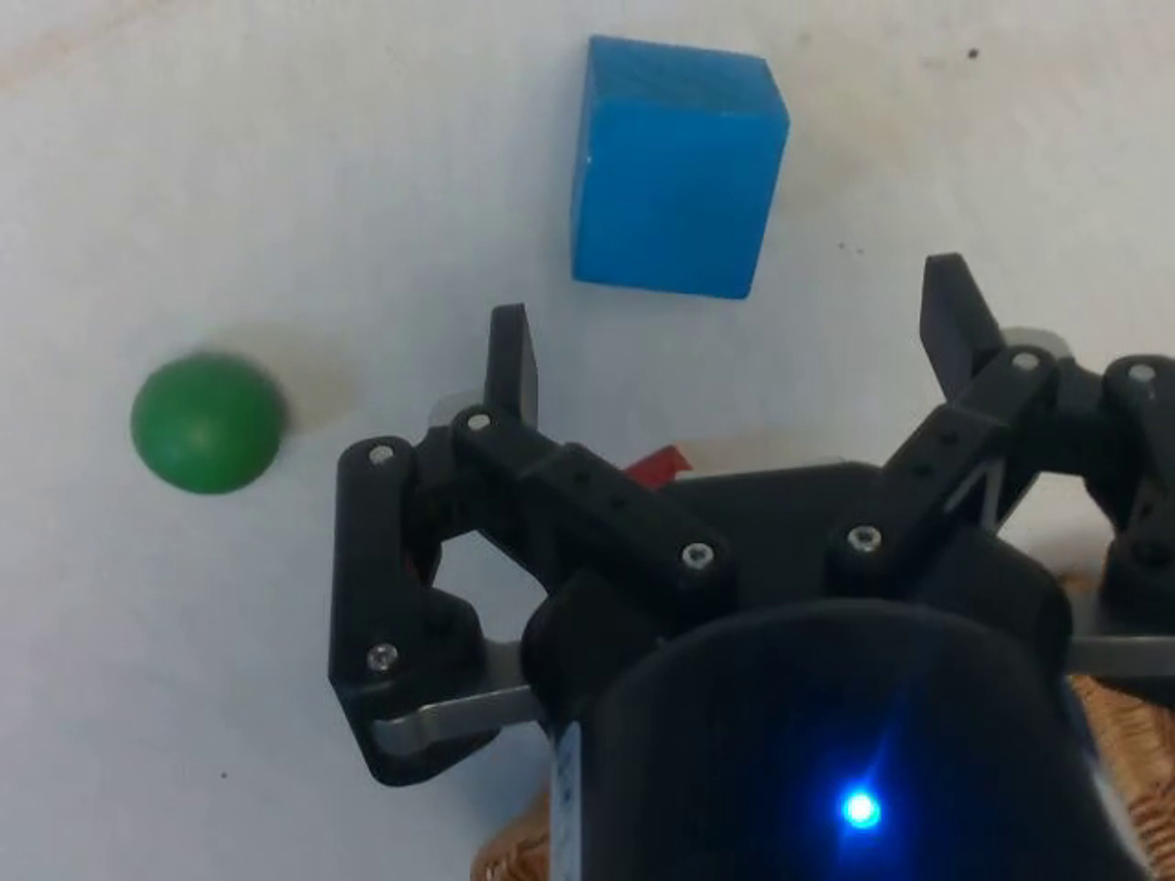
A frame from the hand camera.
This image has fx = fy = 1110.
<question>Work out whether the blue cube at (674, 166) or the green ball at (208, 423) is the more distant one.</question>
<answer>green ball</answer>
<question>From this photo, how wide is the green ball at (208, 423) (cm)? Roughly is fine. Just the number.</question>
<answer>5</answer>
